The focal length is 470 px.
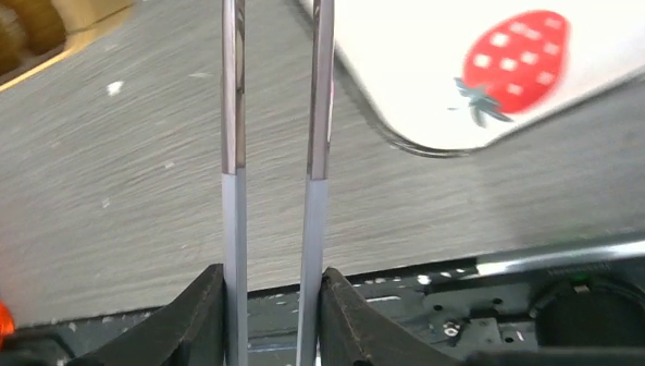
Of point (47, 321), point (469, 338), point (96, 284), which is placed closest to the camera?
point (469, 338)

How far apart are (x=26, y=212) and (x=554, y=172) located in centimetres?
41.1

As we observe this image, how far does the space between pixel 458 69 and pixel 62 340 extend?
501 millimetres

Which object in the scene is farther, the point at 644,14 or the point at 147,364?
the point at 644,14

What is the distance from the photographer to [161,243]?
0.379m

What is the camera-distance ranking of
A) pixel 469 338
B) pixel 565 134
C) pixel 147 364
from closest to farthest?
pixel 147 364
pixel 565 134
pixel 469 338

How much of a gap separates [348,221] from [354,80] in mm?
101

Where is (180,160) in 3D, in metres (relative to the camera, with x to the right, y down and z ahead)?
(-0.101, -0.016, 0.328)

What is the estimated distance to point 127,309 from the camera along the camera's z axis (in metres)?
0.441

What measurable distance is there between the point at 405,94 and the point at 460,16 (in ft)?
0.147

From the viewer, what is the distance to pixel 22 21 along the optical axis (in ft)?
0.779

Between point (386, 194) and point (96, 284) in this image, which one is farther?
point (96, 284)

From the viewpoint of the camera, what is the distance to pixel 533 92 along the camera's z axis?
0.248 m

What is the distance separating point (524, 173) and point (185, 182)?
223mm

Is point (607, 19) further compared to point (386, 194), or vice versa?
point (386, 194)

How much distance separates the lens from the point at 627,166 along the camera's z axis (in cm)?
26.9

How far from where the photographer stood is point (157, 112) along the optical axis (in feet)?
1.015

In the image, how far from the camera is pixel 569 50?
0.781ft

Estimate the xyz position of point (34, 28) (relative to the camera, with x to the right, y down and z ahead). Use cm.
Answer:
(-15.1, -8.1, 23.8)

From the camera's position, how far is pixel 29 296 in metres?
0.468

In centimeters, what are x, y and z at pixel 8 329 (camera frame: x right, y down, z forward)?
(-36.4, 16.9, 50.2)

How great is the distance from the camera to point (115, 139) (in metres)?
0.328

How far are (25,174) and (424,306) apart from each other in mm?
335
